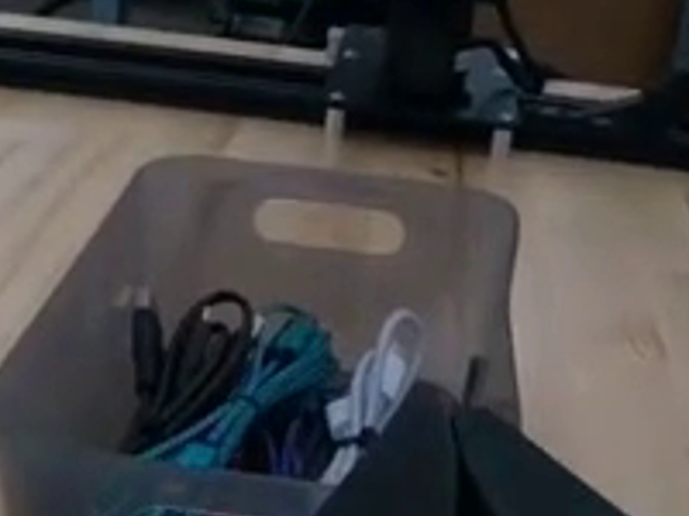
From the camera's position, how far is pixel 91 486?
0.252 meters

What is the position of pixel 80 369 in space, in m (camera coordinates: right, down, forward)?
(-0.081, 0.034, 0.342)

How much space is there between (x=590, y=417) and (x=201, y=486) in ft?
0.762

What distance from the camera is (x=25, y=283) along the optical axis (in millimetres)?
494

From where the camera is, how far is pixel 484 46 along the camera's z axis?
0.742m

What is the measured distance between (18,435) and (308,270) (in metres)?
0.201

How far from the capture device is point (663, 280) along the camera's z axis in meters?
0.566

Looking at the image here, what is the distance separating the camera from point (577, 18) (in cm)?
214.4

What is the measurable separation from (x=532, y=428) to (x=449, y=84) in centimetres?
34.0

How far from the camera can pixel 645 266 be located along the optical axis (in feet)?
1.911

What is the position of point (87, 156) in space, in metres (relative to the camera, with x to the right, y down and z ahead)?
(-0.147, -0.058, 0.640)

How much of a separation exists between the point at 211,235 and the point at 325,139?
283 millimetres

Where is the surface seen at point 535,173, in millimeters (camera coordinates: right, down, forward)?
(118, -52, 693)

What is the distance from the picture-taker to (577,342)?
49.9cm

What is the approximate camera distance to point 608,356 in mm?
488

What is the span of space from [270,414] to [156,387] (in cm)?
4.0

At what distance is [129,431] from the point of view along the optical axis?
0.370 metres

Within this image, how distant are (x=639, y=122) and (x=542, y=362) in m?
0.307
